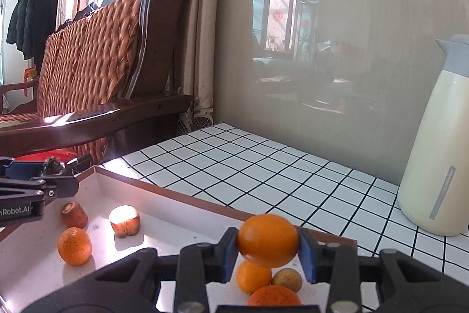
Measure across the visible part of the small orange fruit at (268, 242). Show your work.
True span ≈ 2.9 cm
Opposite edges: (268, 213), (268, 267)
Span in pixels = 267 - 213 = 54 px
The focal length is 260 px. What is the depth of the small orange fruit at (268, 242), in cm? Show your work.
Depth = focal length * true span / span in pixels = 260 * 2.9 / 54 = 14.0 cm
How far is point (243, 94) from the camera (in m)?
0.609
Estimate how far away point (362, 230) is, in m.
0.318
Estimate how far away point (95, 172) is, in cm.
29.6
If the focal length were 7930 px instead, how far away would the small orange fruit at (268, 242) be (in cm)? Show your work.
Depth = focal length * true span / span in pixels = 7930 * 2.9 / 54 = 425.9 cm
